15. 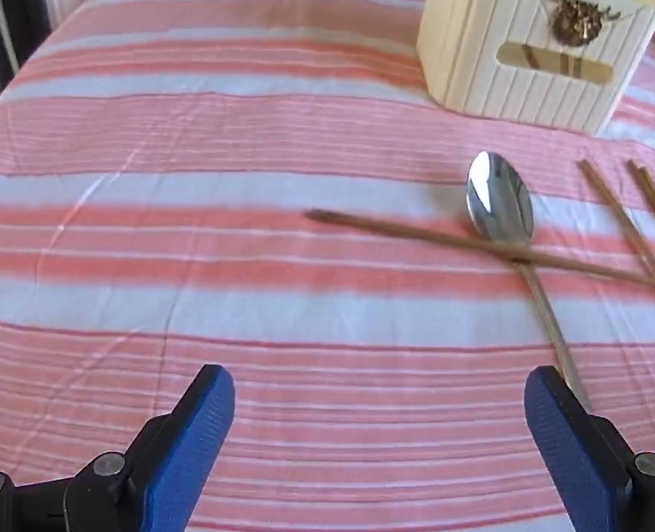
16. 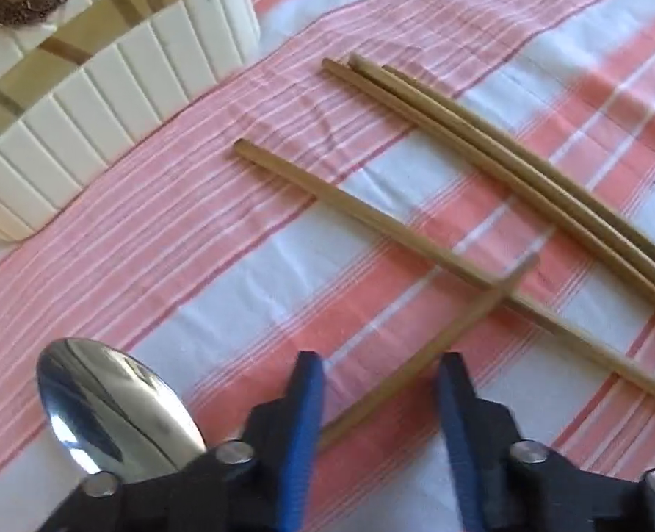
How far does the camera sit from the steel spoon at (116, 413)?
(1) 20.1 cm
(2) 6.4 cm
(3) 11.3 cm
(3)

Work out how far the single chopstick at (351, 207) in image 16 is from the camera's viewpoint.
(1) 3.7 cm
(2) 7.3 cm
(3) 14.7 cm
(3)

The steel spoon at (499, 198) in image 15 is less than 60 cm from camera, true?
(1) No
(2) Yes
(2)

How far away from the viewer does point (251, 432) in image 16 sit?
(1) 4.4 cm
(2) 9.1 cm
(2)

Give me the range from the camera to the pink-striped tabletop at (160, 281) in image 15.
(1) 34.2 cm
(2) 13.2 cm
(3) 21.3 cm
(3)

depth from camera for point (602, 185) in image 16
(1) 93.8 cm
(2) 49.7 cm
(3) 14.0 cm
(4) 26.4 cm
(3)

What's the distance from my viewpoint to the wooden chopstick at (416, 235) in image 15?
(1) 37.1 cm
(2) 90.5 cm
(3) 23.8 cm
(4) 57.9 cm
(3)

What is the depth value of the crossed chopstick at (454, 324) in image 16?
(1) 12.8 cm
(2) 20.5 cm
(1)

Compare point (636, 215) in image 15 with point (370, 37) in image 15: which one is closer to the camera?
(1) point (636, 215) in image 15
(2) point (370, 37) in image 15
(1)

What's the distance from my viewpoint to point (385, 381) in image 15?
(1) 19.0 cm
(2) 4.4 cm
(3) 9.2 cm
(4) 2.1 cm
(1)

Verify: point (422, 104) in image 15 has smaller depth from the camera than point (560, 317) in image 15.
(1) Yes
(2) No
(2)

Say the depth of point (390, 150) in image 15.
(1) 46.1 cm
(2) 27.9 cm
(2)

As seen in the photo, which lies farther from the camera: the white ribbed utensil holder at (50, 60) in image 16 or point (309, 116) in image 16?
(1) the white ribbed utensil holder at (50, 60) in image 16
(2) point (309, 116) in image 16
(2)

